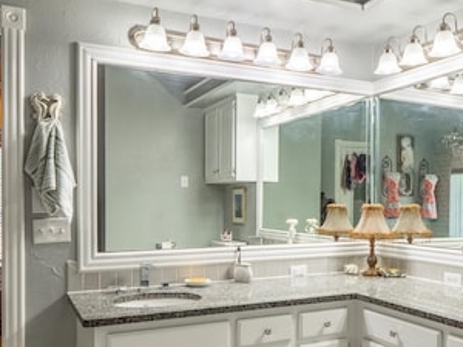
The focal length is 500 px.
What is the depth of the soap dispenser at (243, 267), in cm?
278.3
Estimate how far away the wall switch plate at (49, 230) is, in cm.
241.0
